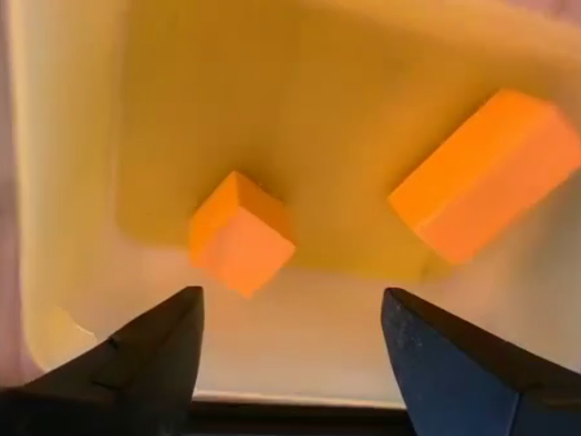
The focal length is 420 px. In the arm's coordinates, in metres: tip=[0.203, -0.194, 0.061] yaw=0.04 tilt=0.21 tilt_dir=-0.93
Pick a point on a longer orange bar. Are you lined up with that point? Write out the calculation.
Longer orange bar: pixel (487, 174)
Where the gripper would land: (271, 211)
Offset right in the picture ≈ 0.078 m
Offset up in the picture ≈ 0.016 m
Picture right, in the arm's axes = (cos(yaw), sin(yaw)) = (cos(0.04), sin(0.04)) = (0.999, 0.040)
Picture up, in the arm's axes = (-sin(yaw), cos(yaw)) = (-0.040, 0.999)
Move = offset right × picture right + offset up × picture up = 0.078 × (0.999, 0.040) + 0.016 × (-0.040, 0.999) = (0.077, 0.019) m
Target = tip + move = (0.203, -0.194) + (0.077, 0.019) = (0.280, -0.175) m
Length of the move = √(0.077² + 0.019²) = 0.079 m
Lined up (within 0.02 m)? 0.079 ≥ 0.02, so no
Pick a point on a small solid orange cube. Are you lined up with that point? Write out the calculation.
Small solid orange cube: pixel (238, 235)
Where the gripper would land: (271, 211)
Offset right in the picture ≈ -0.012 m
Offset up in the picture ≈ -0.006 m
Picture right, in the arm's axes = (cos(yaw), sin(yaw)) = (cos(0.04), sin(0.04)) = (0.999, 0.040)
Picture up, in the arm's axes = (-sin(yaw), cos(yaw)) = (-0.040, 0.999)
Move = offset right × picture right + offset up × picture up = -0.012 × (0.999, 0.040) + (-0.006) × (-0.040, 0.999) = (-0.012, -0.006) m
Target = tip + move = (0.203, -0.194) + (-0.012, -0.006) = (0.191, -0.200) m
Length of the move = √((-0.012)² + (-0.006)²) = 0.013 m
Lined up (within 0.02 m)? 0.013 < 0.02, so yes
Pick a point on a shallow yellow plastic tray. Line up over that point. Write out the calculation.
Shallow yellow plastic tray: pixel (79, 154)
Where the gripper would land: (271, 211)
Offset right in the picture ≈ -0.071 m
Offset up in the picture ≈ 0.020 m
Picture right, in the arm's axes = (cos(yaw), sin(yaw)) = (cos(0.04), sin(0.04)) = (0.999, 0.040)
Picture up, in the arm's axes = (-sin(yaw), cos(yaw)) = (-0.040, 0.999)
Move = offset right × picture right + offset up × picture up = -0.071 × (0.999, 0.040) + 0.020 × (-0.040, 0.999) = (-0.072, 0.017) m
Target = tip + move = (0.203, -0.194) + (-0.072, 0.017) = (0.131, -0.177) m
Length of the move = √((-0.072)² + 0.017²) = 0.074 m
Lined up to begin with (within 0.02 m)? 0.074 ≥ 0.02, so no
